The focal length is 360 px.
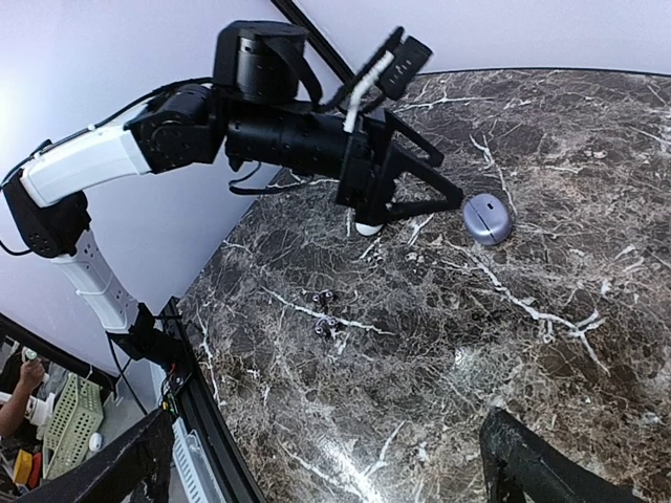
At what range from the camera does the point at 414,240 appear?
0.428m

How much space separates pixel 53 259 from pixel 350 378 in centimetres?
40.7

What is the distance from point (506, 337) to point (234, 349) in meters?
0.403

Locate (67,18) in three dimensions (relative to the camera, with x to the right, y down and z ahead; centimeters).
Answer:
(-54.5, -49.4, 50.8)

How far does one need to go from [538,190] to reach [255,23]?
329mm

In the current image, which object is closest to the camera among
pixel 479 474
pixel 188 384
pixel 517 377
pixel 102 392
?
pixel 479 474

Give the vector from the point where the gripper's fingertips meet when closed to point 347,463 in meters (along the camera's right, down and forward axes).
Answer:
(0.022, 0.157, 0.220)

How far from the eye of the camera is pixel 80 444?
0.680 m

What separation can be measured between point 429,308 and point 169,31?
30.05 inches

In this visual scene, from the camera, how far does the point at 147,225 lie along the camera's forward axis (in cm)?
72.9

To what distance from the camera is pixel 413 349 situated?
1.133 ft

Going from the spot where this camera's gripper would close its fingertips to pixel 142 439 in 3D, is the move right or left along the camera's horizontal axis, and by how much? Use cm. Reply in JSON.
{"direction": "left", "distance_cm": 4.8}

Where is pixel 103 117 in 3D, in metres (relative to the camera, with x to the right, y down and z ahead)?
(-0.471, -0.285, 0.624)

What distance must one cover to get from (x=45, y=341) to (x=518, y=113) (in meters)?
1.054

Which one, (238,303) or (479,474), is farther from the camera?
(238,303)

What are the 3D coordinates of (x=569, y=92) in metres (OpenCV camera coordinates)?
(0.335, -0.218, 0.379)

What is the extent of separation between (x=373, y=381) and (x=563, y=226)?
0.251m

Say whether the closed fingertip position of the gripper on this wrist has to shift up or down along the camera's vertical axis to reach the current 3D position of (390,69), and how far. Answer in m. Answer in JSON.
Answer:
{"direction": "up", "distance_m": 0.193}

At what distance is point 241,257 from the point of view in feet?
2.268

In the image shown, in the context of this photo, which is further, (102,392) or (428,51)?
(102,392)

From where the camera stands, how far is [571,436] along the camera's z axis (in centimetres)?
20.3

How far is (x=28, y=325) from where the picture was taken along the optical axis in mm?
636

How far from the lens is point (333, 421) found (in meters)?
0.354

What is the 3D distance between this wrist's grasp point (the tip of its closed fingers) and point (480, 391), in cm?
23.7

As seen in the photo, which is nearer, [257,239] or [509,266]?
[509,266]

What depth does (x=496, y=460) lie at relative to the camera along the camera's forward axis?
3.20 inches

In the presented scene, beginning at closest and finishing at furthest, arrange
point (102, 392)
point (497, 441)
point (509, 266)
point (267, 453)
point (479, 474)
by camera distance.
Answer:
point (497, 441), point (479, 474), point (509, 266), point (267, 453), point (102, 392)
